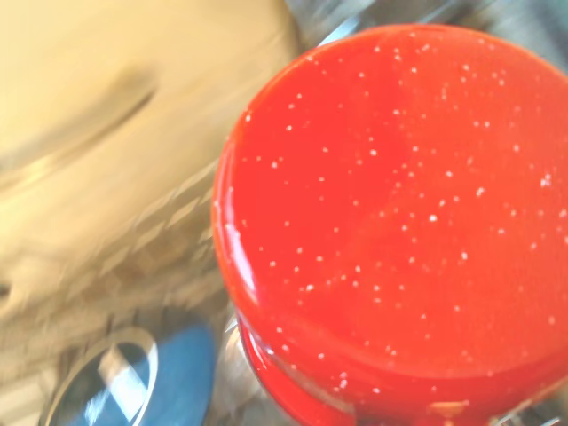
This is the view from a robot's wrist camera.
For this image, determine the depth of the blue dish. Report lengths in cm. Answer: 42.2 cm
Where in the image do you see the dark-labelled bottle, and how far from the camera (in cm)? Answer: I can't find the dark-labelled bottle in this picture.
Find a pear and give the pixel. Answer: I can't find the pear in this picture.
